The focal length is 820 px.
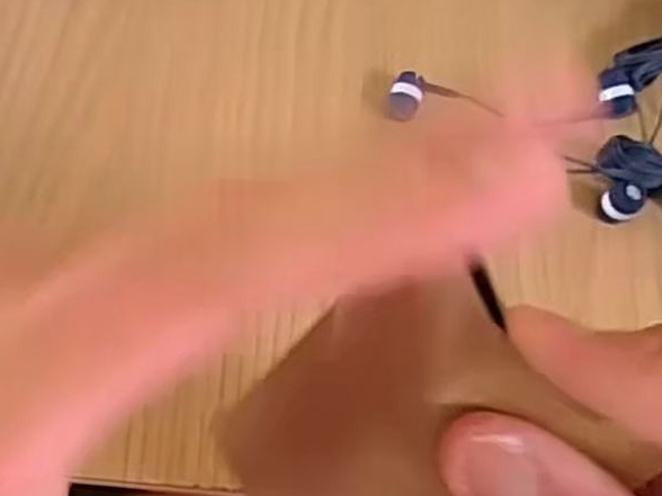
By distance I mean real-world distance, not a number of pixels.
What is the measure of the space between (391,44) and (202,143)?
0.086 metres

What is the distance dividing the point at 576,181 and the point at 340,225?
90mm

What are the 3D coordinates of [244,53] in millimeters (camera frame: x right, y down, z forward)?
(-35, -79, 322)

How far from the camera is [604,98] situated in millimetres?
327

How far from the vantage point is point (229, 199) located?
11.86 inches

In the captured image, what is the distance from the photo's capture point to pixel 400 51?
0.326 meters

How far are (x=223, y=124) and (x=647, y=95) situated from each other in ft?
0.543

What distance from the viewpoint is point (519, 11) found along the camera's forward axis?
0.344m

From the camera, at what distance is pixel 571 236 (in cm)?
31.3

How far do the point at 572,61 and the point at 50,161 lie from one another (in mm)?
207

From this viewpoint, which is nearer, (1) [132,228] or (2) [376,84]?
(1) [132,228]

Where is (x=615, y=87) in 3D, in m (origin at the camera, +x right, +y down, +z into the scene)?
(0.107, -0.063, 0.326)

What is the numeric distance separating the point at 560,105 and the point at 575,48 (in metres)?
0.032

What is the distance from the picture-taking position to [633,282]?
31.5cm

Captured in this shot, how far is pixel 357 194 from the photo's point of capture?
1.002 feet

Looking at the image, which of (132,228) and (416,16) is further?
(416,16)

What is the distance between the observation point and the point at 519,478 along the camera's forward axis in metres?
0.141

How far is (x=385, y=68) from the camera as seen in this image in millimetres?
324

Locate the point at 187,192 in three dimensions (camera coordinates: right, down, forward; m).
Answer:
(-0.053, -0.021, 0.299)

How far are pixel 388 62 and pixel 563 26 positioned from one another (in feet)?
0.250
